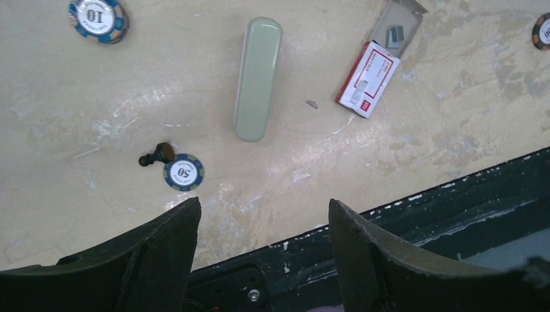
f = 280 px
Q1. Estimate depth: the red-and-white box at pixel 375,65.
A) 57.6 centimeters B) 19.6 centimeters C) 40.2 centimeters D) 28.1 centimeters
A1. D

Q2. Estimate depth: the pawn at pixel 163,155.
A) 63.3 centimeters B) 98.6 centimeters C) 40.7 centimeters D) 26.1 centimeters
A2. D

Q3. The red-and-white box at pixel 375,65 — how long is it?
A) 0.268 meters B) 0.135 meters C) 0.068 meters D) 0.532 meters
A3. C

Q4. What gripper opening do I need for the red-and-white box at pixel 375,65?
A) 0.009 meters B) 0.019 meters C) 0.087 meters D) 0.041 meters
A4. D

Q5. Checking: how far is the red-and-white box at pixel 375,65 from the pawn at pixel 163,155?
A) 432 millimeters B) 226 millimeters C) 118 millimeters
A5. B

